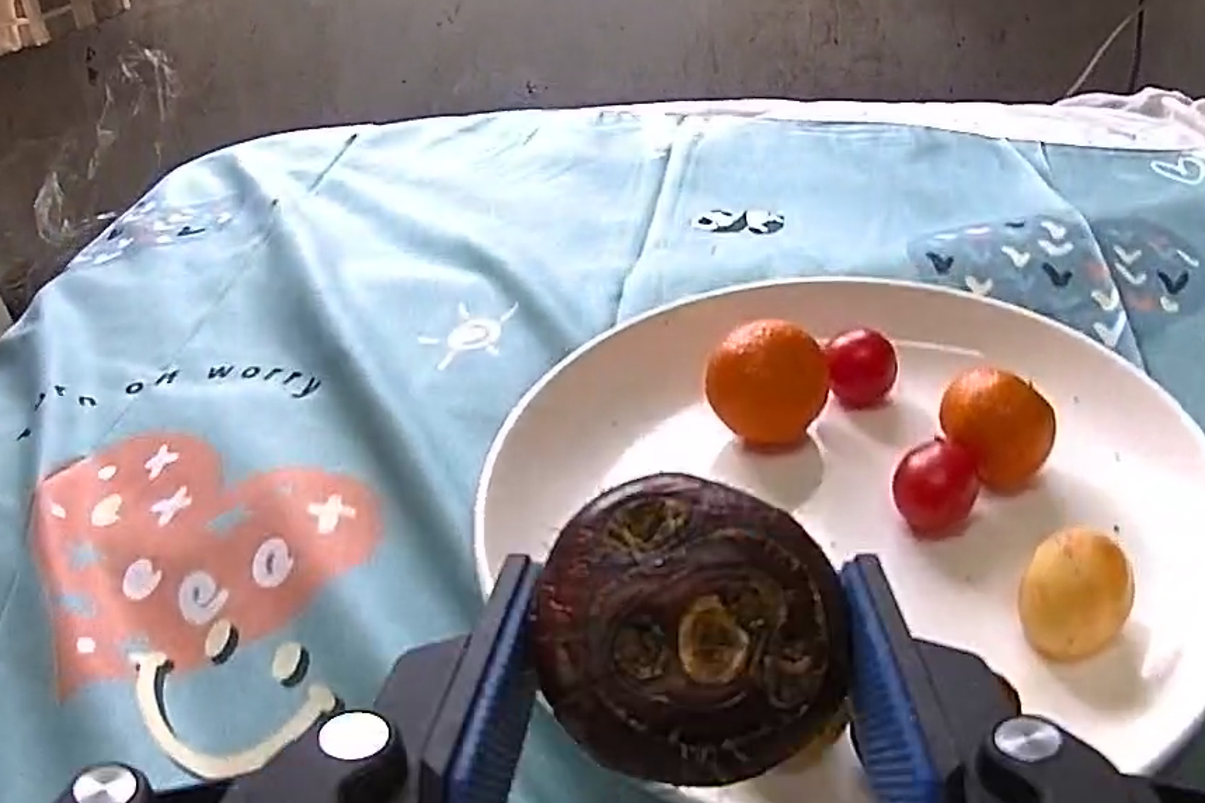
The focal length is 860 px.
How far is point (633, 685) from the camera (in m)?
0.101
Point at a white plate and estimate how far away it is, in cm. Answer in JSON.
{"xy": [620, 410], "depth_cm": 32.9}
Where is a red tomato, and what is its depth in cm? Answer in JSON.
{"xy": [933, 486], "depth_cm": 27.5}
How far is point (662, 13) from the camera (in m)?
1.027
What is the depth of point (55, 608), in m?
0.231
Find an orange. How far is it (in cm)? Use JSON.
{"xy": [761, 379], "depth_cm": 31.0}
